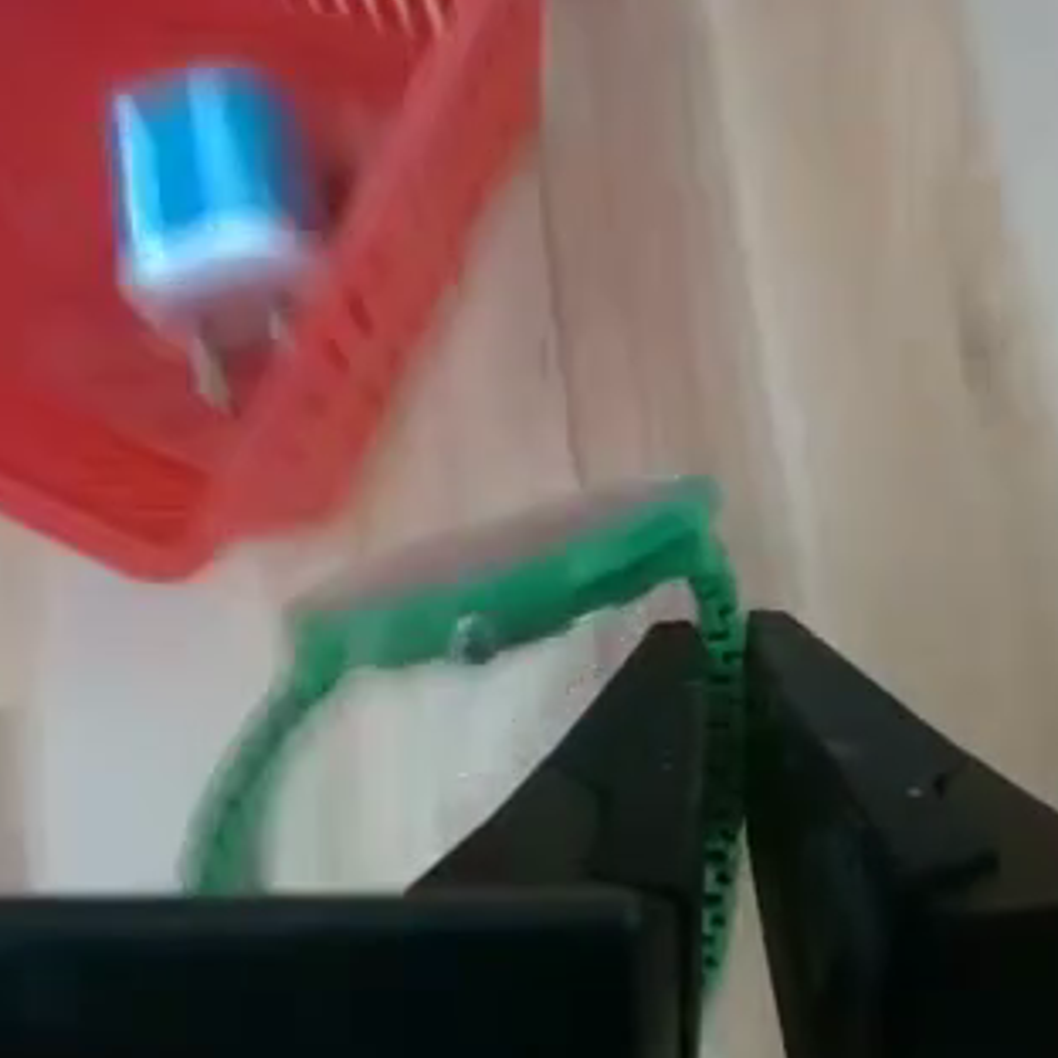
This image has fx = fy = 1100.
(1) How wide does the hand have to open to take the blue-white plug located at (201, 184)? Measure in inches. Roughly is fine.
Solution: 1
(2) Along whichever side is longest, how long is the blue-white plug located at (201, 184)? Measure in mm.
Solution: 54
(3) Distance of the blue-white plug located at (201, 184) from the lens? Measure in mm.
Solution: 167
